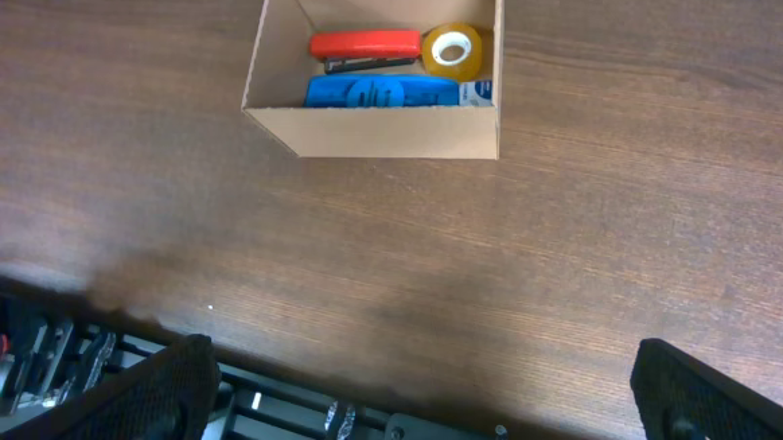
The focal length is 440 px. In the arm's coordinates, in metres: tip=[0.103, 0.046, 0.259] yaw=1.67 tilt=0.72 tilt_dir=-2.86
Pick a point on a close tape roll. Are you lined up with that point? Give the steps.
Close tape roll: pixel (455, 35)
Spot straight below the gripper: (481, 330)
Gap right in the picture ≈ -0.017 m
Gap up in the picture ≈ 0.265 m
Picture right, in the arm's axes = (cos(yaw), sin(yaw)) = (cos(1.67), sin(1.67)) = (-0.099, 0.995)
Picture up, in the arm's axes = (-sin(yaw), cos(yaw)) = (-0.995, -0.099)
Move = gap right × picture right + gap up × picture up = -0.017 × (-0.099, 0.995) + 0.265 × (-0.995, -0.099) = (-0.262, -0.043) m
Target = tip + move = (0.103, 0.046) + (-0.262, -0.043) = (-0.159, 0.003) m
Length of the move = √((-0.262)² + (-0.043)²) = 0.266 m
Lined up (within 0.02 m)? 0.266 ≥ 0.02, so no
